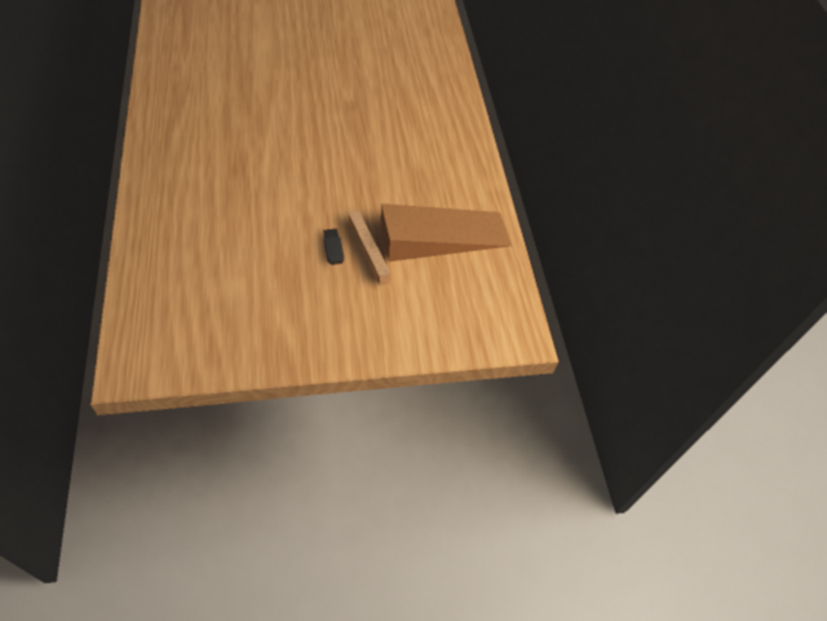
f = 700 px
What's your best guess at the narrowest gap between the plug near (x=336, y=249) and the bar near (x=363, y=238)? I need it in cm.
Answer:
approximately 1.9cm
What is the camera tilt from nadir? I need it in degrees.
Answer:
approximately 34 deg
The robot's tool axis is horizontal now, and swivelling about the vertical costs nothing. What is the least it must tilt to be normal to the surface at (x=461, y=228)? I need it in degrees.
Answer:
approximately 75 deg
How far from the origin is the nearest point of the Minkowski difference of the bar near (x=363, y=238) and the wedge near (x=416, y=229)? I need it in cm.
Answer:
approximately 1.1cm
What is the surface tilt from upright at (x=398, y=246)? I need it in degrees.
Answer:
approximately 2 deg
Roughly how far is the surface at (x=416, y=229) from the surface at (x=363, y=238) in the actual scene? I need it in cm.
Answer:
approximately 6.6cm
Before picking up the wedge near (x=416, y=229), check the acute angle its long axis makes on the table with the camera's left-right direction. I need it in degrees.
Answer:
approximately 12 deg
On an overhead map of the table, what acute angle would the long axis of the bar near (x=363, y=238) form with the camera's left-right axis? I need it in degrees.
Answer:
approximately 67 deg
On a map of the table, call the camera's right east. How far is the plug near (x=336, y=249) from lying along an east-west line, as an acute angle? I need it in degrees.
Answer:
approximately 78 deg
